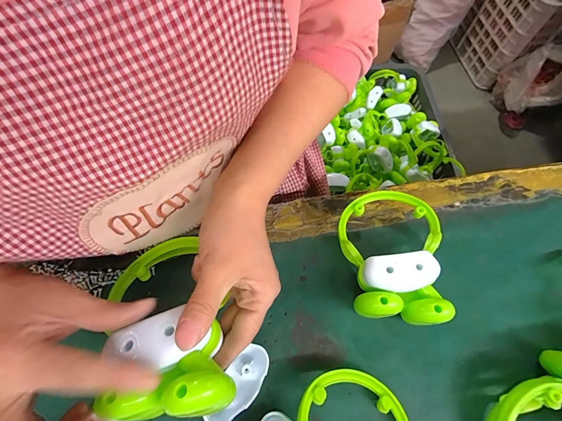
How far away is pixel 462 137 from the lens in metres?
1.458

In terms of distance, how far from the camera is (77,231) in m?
0.200

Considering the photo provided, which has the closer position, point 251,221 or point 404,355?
point 251,221

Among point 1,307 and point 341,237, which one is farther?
point 341,237

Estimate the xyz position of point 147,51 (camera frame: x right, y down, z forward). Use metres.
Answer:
(-0.061, -0.073, 0.137)

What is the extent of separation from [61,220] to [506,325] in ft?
1.302

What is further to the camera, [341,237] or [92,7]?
[341,237]

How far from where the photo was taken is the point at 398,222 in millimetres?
339

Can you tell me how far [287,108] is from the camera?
0.242m

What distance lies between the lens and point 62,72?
14.0 centimetres

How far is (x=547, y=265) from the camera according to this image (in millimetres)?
329

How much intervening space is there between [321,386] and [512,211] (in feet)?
0.983

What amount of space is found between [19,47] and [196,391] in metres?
0.195

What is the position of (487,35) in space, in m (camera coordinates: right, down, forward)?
(0.861, -0.733, 1.246)

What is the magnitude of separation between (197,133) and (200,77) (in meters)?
0.032

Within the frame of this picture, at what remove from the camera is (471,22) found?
4.255ft

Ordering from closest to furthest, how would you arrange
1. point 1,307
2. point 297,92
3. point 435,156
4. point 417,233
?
1. point 1,307
2. point 297,92
3. point 417,233
4. point 435,156

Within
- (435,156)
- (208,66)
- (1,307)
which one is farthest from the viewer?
(435,156)

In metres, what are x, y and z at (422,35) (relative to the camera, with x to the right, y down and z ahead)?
(0.588, -0.727, 1.242)

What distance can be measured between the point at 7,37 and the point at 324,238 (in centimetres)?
27.9

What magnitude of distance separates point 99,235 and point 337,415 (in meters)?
0.246

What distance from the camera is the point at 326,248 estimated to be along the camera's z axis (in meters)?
0.324

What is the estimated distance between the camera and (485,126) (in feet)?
4.433
